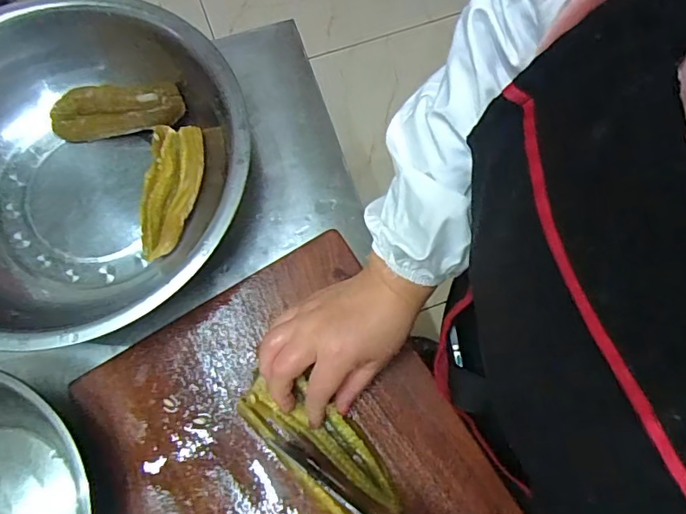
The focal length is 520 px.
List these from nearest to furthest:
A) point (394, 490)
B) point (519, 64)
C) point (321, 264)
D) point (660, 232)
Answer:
point (660, 232) → point (519, 64) → point (394, 490) → point (321, 264)

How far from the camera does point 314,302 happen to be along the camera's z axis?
42.1 centimetres

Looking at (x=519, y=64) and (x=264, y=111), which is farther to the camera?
(x=264, y=111)

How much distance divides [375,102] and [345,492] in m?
1.195

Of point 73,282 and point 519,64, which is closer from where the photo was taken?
point 519,64

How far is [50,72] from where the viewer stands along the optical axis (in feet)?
1.667

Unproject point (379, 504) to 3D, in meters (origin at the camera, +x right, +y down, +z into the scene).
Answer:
(0.030, 0.198, 0.412)

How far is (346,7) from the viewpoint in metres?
1.567

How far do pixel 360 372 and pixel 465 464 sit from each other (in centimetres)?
12.0

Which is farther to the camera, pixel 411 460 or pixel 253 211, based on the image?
pixel 253 211

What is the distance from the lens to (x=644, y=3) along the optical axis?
0.157 metres

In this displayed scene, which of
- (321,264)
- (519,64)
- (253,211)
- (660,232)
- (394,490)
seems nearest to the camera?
(660,232)

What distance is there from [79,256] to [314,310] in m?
0.260

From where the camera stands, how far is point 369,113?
1.418 meters

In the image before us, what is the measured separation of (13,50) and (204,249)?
0.928ft

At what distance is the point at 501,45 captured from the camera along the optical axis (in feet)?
0.987

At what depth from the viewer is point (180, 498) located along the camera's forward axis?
41.8cm

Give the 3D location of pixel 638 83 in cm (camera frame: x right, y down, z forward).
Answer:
(9.1, -5.3, 15.8)

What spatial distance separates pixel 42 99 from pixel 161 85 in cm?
11.7

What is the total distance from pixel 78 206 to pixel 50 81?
0.412ft

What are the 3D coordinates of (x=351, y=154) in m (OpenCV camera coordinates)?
(0.022, -0.276, 1.380)

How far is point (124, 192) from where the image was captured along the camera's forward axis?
527 mm

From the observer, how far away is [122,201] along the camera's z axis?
52.4 cm
